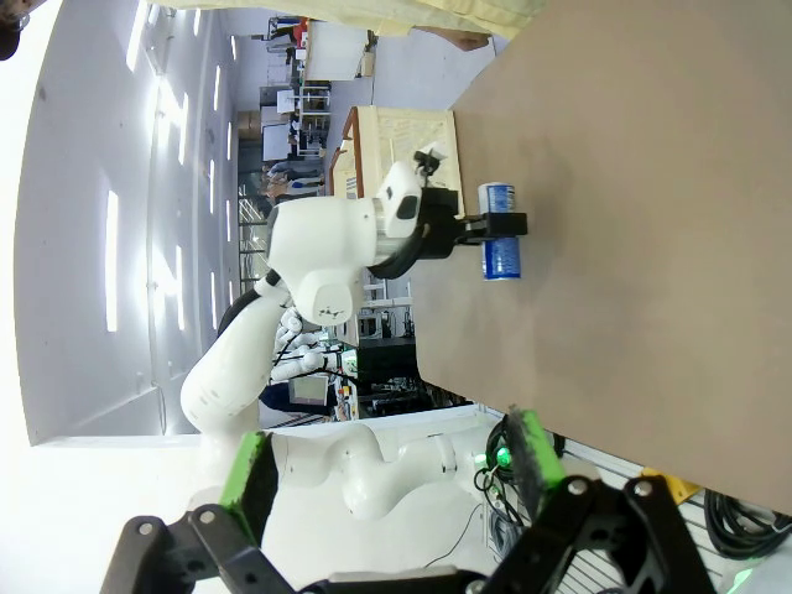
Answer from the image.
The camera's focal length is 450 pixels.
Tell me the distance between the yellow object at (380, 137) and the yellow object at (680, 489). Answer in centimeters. around 74.6 centimeters
